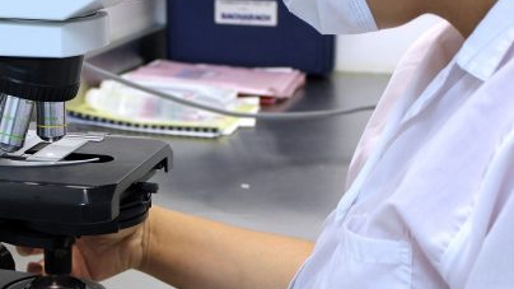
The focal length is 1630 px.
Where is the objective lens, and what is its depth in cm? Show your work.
Location: (14, 124)
Edge pixels: (5, 150), (20, 99)
Size in the image = sqrt((20 - 5)**2 + (150 - 99)**2) = 53 px
Physical size ~ 3.7 cm
Distance from the camera = focal length * physical size / size in the image = 1630 * 3.7 / 53 = 113.8 cm
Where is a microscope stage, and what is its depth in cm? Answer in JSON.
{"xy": [42, 182], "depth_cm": 112.3}
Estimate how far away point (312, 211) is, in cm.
160.8
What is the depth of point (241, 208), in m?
1.618
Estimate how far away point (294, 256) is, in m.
1.359
